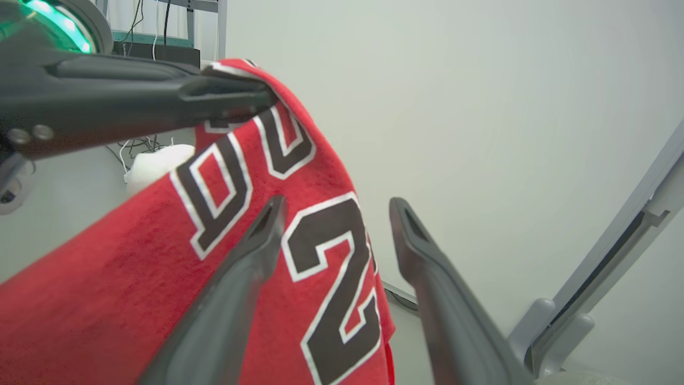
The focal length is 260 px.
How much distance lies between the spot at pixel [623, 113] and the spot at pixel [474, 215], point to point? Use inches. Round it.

Approx. 12 inches.

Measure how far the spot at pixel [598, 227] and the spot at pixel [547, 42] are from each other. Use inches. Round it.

Approx. 14 inches.

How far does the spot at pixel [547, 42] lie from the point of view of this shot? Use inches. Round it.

Approx. 16 inches.

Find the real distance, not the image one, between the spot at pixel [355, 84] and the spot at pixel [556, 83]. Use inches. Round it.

Approx. 15 inches.

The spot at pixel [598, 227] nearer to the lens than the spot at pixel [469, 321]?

No.

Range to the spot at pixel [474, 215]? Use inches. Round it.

Approx. 22 inches.

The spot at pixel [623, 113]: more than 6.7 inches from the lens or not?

Yes.

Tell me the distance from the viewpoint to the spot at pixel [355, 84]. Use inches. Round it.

Approx. 23 inches.

